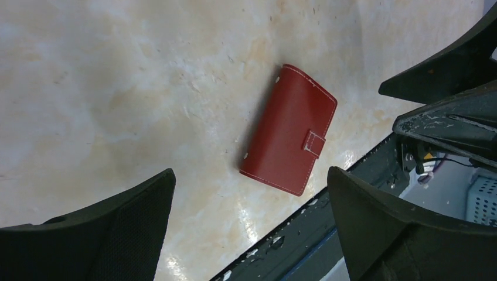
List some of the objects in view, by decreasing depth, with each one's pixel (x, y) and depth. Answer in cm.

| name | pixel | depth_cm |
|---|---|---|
| white plastic basket | [482, 198] | 63.1 |
| red leather wallet | [283, 150] | 22.4 |

